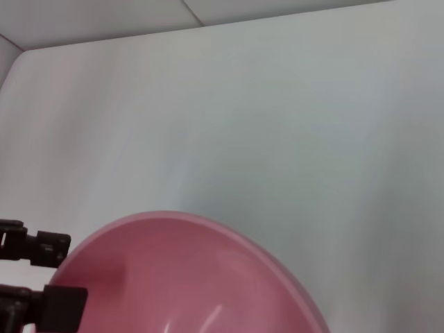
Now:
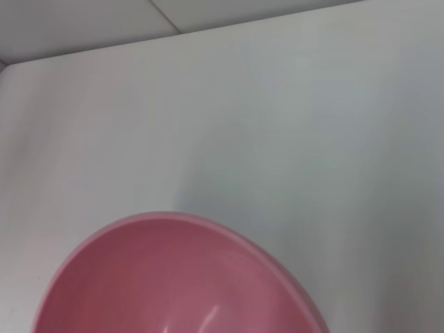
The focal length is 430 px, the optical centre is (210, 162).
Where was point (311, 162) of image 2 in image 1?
[336, 162]
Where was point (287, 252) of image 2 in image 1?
[308, 252]
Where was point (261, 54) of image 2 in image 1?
[287, 50]
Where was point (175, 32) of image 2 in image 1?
[197, 24]
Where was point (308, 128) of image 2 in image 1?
[334, 128]
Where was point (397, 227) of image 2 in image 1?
[422, 231]
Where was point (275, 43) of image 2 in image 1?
[302, 39]
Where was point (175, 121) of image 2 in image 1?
[196, 114]
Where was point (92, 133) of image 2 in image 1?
[111, 123]
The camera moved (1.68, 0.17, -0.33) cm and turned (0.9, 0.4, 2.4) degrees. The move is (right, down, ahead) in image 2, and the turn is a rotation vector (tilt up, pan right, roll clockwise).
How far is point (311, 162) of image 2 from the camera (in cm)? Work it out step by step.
Match in image 1: (336, 162)
Lens distortion: small
Without the rotation = (336, 162) rotated by (-0.9, -0.4, -2.4) degrees = (333, 164)
Disparity in x = 333 - 311 = 22 px
Pixels from centre = 333 - 210 = 123 px
Depth = (focal length × move right - pixels from centre × move ahead) / disparity = (430 × 1.68 - 123 × (-0.33)) / 22 = (722.4 - (-40.59)) / 22 = 762.99 / 22 = 34.7 cm
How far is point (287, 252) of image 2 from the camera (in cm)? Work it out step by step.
Match in image 1: (308, 252)
Lens distortion: small
Without the rotation = (308, 252) rotated by (-0.9, -0.4, -2.4) degrees = (309, 255)
Disparity in x = 309 - 287 = 22 px
Pixels from centre = 309 - 210 = 99 px
Depth = (focal length × move right - pixels from centre × move ahead) / disparity = (430 × 1.68 - 99 × (-0.33)) / 22 = (722.4 - (-32.67)) / 22 = 755.07 / 22 = 34.3 cm
